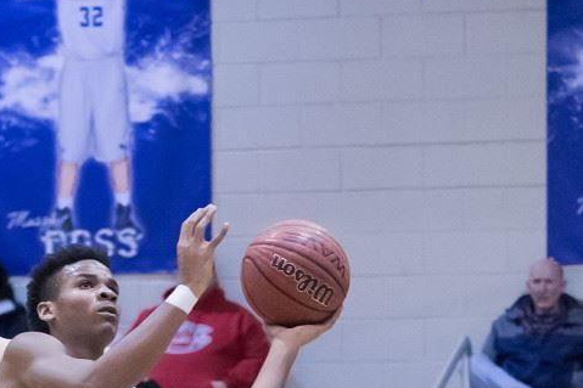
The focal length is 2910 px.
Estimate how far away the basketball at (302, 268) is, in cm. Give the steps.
Edges: (240, 274), (350, 274)
True span: about 27.5 cm
Apparent span = 350 - 240 = 110 px
Distance = focal length * true span / apparent span = 2910 * 27.5 / 110 = 727.5 cm
